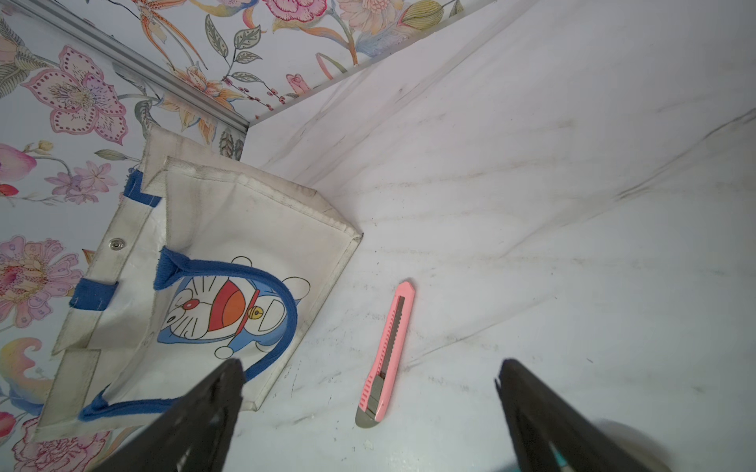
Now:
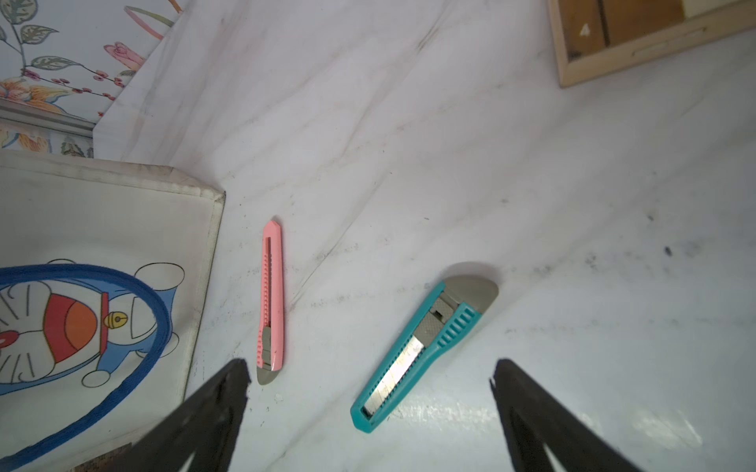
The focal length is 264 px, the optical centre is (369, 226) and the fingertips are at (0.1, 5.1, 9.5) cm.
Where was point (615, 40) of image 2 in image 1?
out of view
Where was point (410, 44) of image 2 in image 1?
[609, 188]
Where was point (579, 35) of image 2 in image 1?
out of view
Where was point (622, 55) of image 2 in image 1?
out of view
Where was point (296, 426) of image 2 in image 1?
out of view
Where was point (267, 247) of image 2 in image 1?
[398, 305]
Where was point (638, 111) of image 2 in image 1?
out of view
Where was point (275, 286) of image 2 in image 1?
[399, 343]
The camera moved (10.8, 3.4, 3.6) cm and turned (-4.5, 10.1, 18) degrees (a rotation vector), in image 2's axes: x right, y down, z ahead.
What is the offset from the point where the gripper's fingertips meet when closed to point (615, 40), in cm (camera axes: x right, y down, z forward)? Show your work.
In image 1: out of view, so can't triangulate
Depth by eye ≈ 13.0 cm
Right of the camera ≈ 12.2 cm
Down from the camera ≈ -8.5 cm
Offset = (right, down, depth) − fingertips = (12.2, -8.5, 13.0) − (0.1, 5.1, 9.5) = (12.1, -13.6, 3.5) cm
If I closed now, would that point be between the fingertips? no
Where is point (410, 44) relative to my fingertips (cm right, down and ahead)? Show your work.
In image 1: (609, 188)
Lens distortion: small
With the camera's turn undone = (609, 188) rotated by (4.5, -10.1, -18) degrees = (517, 114)
Disparity in x = 517 − 410 = 107 px
Pixels from centre = 517 − 369 = 148 px
Depth = (focal length × move right − pixels from centre × move ahead) ÷ disparity = (264 × 10.8 − 148 × 3.6) ÷ 107 = (2851.2 − 532.8) ÷ 107 = 2318.4 ÷ 107 = 21.7 cm
Right of the camera ≈ 3.4 cm
Down from the camera ≈ -13.9 cm
Offset = (right, down, depth) − fingertips = (3.4, -13.9, 21.7) − (0.1, 5.1, 9.5) = (3.3, -19.0, 12.2) cm
If I closed now, would that point be between the fingertips? no
